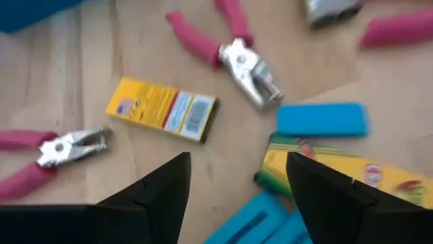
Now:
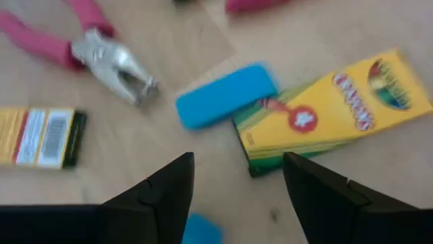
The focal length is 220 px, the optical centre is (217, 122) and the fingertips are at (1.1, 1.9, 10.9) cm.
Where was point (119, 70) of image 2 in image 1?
[255, 76]
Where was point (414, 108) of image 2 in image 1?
out of view
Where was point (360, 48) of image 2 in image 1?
out of view
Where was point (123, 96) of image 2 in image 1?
[254, 99]
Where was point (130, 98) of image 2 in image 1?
[259, 102]
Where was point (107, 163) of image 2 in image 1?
[230, 147]
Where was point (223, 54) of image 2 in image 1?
[345, 79]
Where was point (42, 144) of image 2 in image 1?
[186, 119]
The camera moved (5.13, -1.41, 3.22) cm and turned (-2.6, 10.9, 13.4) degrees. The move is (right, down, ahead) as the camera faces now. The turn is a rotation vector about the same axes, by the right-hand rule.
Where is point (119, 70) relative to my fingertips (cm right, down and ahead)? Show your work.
In image 1: (255, 76)
Lens distortion: small
Without the rotation = (255, 76) rotated by (2.6, -10.9, -13.4) degrees = (201, 63)
Shift in x = 201 - 119 = 82 px
Pixels from centre = 201 - 217 = -16 px
Depth = (focal length · move right - pixels from centre · move ahead) / shift = (220 · 5.13 - (-16) · 3.22) / 82 = (1128.6 - (-51.52)) / 82 = 1180.12 / 82 = 14.4 cm
Right of the camera = (x - centre x) · depth / focal length = (119 - 217) · 14.4 / 220 = -6.4 cm
Down from the camera = (y - centre y) · depth / focal length = (70 - 122) · 14.4 / 220 = -3.4 cm
From the fingertips = (right, down, depth) - fingertips = (-6.4, -3.4, 14.4) - (1.1, 1.9, 10.9) = (-7.5, -5.3, 3.5) cm
If I closed now, would that point be between the fingertips? no
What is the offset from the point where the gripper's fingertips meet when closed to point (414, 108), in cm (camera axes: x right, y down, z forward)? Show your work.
In image 1: out of view, so can't triangulate
Depth ≈ 11.6 cm
Right of the camera = (x - centre x) · depth / focal length = (414 - 217) · 11.6 / 220 = 10.4 cm
Down from the camera = (y - centre y) · depth / focal length = (108 - 122) · 11.6 / 220 = -0.7 cm
From the fingertips = (right, down, depth) - fingertips = (10.4, -0.7, 11.6) - (1.1, 1.9, 10.9) = (9.3, -2.6, 0.7) cm
If I closed now, would that point be between the fingertips? no
